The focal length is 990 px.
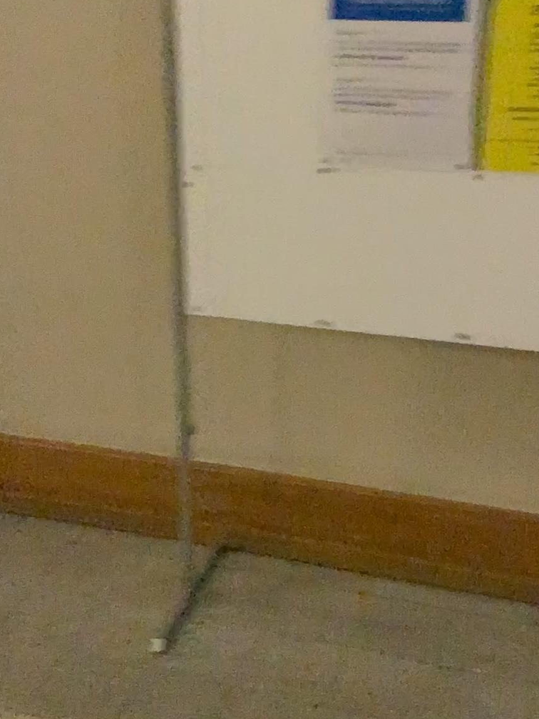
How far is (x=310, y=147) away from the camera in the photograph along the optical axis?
6.52ft

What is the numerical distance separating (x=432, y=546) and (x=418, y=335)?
68cm

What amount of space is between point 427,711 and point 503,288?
89cm

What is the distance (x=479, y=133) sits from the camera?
1.87m

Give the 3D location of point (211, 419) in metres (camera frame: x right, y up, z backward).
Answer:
(-0.15, -0.16, -2.62)

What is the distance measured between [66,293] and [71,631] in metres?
0.84

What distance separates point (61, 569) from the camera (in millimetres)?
2598

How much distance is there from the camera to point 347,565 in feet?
8.46

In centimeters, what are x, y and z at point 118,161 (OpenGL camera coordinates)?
(-38, 49, -243)

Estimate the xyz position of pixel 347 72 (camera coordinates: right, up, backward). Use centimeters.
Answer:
(15, 56, -190)

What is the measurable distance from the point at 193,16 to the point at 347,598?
141cm

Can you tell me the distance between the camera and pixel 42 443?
9.24 feet

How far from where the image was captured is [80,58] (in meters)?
2.36

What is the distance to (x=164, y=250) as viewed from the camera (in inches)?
98.2

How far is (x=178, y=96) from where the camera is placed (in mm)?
2029

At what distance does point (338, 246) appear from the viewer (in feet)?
6.73

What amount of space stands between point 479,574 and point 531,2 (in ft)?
4.55
